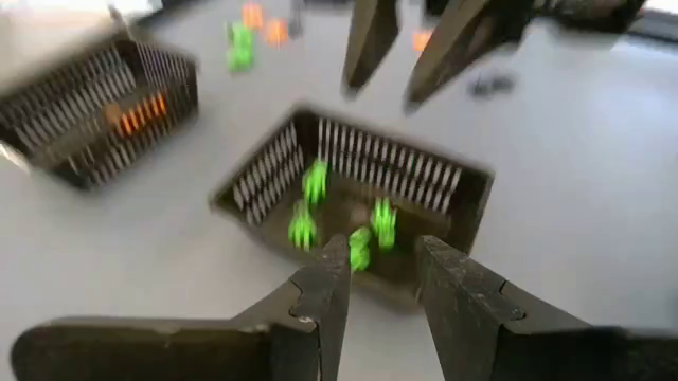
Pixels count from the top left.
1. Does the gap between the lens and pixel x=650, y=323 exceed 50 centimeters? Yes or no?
No
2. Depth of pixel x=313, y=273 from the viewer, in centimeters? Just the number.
7.7
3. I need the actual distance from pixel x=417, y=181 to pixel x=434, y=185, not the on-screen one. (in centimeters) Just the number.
1.3
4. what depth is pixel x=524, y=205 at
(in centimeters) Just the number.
28.4
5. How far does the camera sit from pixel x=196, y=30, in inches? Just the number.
17.4
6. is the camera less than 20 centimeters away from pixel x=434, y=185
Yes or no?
No
